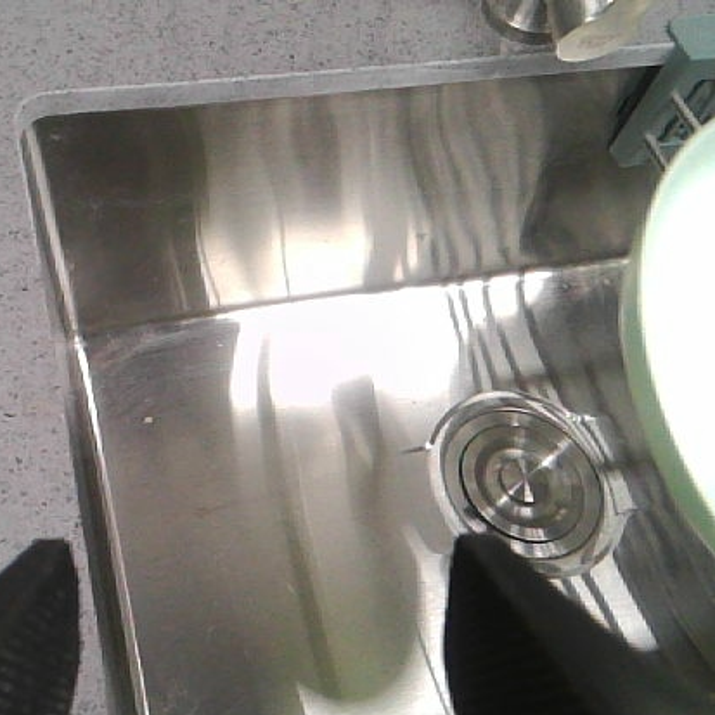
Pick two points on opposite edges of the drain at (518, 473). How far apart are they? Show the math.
Physical span ≈ 13.6 cm
Edge pixels: (437, 436), (622, 521)
Span in pixels = sqrt((622 - 437)^2 + (521 - 436)^2) = 204 px
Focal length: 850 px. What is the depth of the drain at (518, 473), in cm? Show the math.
Distance = focal length * physical span / span in pixels = 850 * 13.6 / 204 = 56.7 cm
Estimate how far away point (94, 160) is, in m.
0.46
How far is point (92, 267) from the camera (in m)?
0.53
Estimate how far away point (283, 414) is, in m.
0.58
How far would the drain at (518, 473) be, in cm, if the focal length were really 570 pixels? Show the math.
Distance = focal length * physical span / span in pixels = 570 * 13.6 / 204 = 38.0 cm
